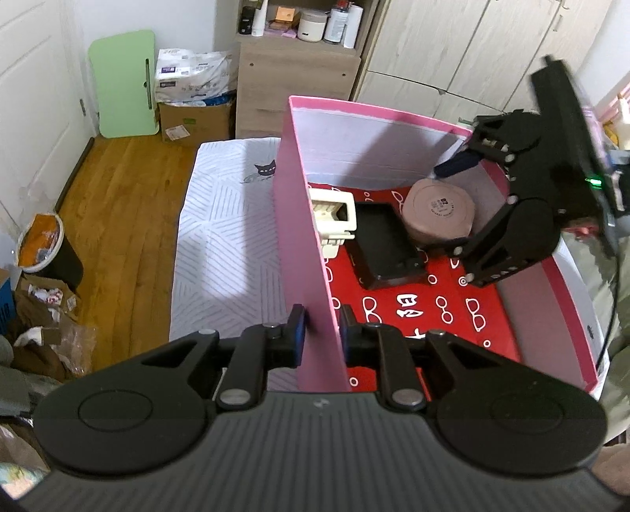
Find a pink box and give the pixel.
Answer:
(305, 221)

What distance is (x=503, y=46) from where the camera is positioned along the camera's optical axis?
88.1 cm

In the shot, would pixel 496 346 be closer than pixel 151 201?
Yes

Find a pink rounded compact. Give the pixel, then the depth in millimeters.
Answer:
[439, 215], 258 millimeters

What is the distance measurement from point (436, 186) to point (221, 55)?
1194 millimetres

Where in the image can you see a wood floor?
[118,197]

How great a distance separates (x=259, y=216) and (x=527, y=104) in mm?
1600

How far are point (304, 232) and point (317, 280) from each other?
0.037 meters

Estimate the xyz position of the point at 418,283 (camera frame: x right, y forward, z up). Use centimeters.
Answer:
(9.4, 26.5, -3.6)

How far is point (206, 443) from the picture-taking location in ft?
0.146

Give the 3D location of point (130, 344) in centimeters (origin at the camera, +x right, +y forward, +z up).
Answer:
(-63.1, 80.6, -33.3)

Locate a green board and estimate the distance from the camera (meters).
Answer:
[124, 83], 1.069 meters

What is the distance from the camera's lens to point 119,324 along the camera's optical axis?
0.831 meters

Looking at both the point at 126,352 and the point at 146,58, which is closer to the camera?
the point at 126,352

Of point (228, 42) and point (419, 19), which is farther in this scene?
point (228, 42)

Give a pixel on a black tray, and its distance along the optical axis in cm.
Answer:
(384, 244), 27.0 cm

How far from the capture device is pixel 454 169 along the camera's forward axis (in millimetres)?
248

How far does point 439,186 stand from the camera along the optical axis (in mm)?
272

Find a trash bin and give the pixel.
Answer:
(47, 244)

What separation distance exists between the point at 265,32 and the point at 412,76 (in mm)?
619

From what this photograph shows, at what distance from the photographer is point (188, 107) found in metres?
1.122

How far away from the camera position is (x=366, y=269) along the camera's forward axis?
24.8 centimetres

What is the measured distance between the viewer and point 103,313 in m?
0.834
